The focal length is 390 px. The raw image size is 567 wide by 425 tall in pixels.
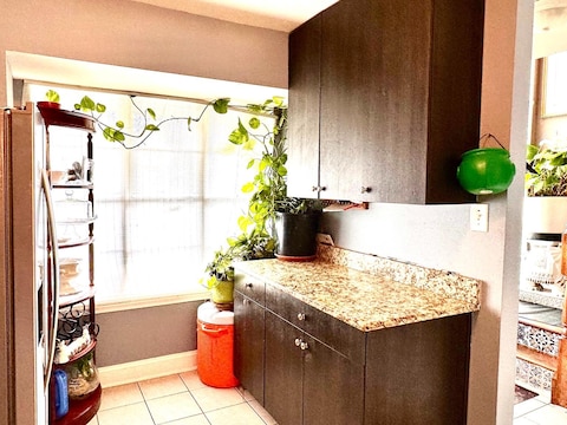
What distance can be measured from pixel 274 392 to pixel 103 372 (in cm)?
130

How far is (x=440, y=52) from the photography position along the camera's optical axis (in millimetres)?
1699

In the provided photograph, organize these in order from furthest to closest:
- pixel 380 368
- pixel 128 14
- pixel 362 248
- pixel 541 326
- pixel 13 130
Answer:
pixel 541 326
pixel 362 248
pixel 128 14
pixel 380 368
pixel 13 130

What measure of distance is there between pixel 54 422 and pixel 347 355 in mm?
1557

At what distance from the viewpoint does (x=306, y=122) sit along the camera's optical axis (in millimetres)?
2473

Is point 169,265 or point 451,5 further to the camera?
point 169,265

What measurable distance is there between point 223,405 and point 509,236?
1940mm

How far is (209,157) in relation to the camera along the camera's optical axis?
9.95ft

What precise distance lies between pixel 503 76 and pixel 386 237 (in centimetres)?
101

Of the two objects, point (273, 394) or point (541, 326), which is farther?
point (541, 326)

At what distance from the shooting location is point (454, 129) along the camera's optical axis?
1.76 m

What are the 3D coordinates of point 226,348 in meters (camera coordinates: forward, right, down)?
(2.70, -0.40, 0.95)

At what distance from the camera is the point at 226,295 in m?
2.81

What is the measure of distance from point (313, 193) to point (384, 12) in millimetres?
1018

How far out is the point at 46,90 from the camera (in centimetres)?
241

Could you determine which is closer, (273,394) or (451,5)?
(451,5)

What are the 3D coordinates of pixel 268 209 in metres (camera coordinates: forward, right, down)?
(2.96, -0.12, -0.02)

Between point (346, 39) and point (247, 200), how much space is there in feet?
4.96

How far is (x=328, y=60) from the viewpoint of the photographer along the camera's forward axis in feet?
7.39

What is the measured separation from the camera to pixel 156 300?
283 cm

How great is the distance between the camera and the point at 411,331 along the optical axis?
169 cm

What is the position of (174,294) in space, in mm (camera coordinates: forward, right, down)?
(2903, -832, 623)

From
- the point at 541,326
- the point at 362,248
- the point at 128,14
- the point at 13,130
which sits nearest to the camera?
the point at 13,130
